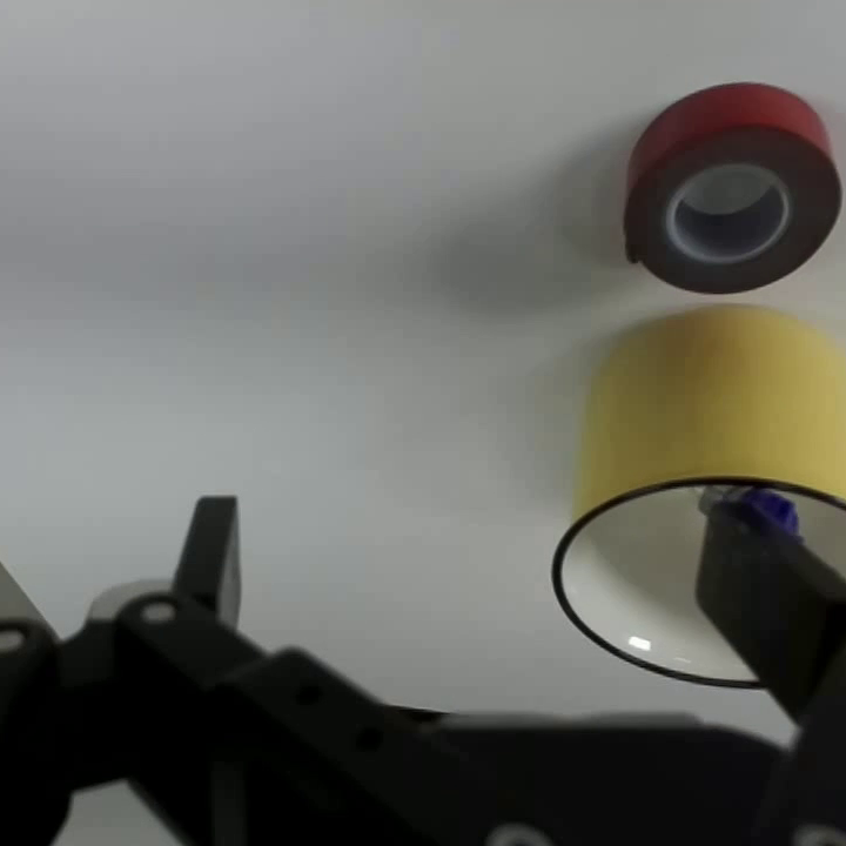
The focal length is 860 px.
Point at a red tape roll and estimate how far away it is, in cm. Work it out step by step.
Location: (734, 183)
Edges: (732, 84), (732, 291)
Span in pixels = 291 - 84 = 207 px
Physical span ≈ 5.6 cm
Depth = focal length × physical span / span in pixels = 860 × 5.6 / 207 = 23.3 cm
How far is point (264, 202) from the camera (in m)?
0.301
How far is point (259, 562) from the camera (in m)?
0.462
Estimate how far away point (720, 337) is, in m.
0.268
